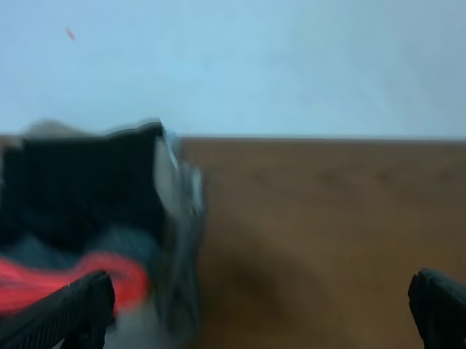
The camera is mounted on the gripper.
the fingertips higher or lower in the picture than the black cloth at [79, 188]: Lower
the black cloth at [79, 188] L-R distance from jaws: Left by 0.191 m
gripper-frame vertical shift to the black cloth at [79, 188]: Down by 0.084 m
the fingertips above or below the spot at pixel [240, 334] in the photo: Above
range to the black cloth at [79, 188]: 0.325 m
